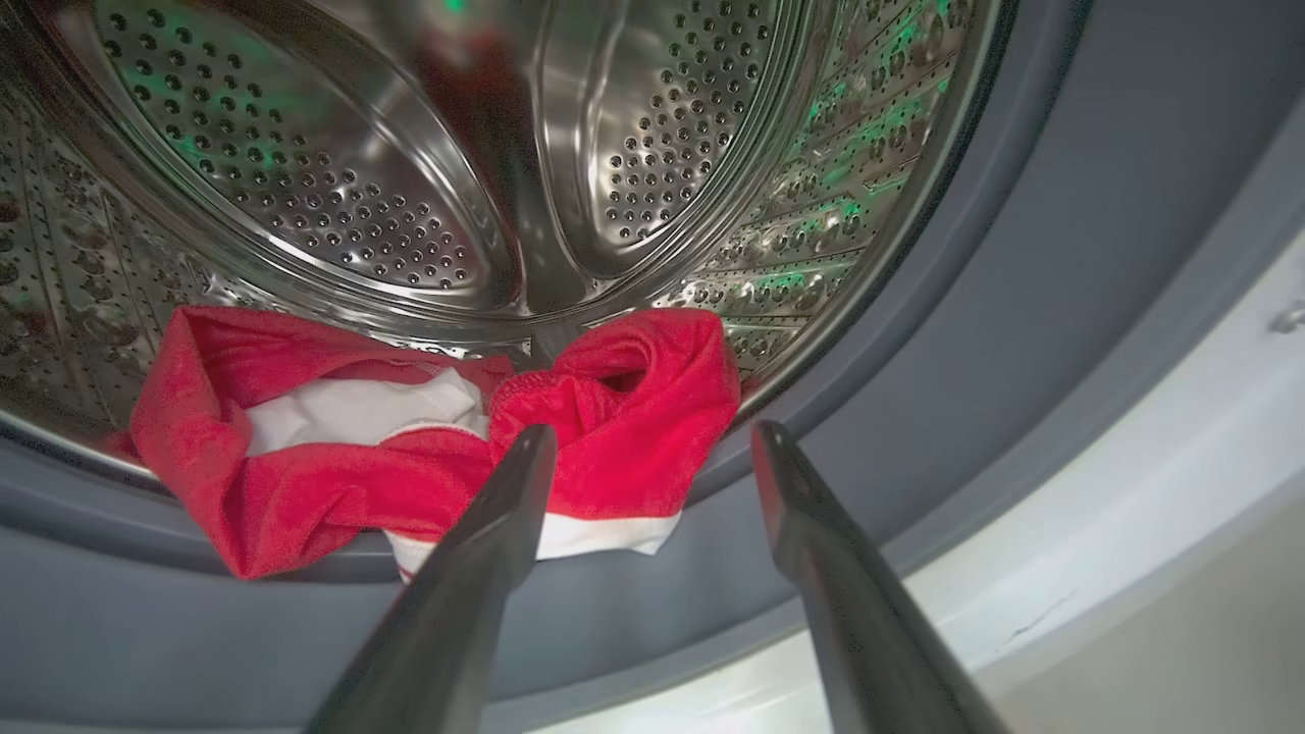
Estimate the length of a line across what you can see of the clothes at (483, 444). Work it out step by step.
Real size ≈ 20.6 cm
Edge pixels: (136, 444), (715, 445)
Apparent size = √((715 − 136)² + (445 − 444)²) = 579 px
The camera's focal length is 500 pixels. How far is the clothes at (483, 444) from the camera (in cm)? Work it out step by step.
Depth = focal length × real size ÷ apparent size = 500 × 20.6 ÷ 579 = 17.8 cm
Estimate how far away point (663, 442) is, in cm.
19.2
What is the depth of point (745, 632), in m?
0.16
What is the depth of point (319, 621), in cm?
16.9
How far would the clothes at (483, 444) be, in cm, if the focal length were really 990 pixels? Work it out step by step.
Depth = focal length × real size ÷ apparent size = 990 × 20.6 ÷ 579 = 35.2 cm
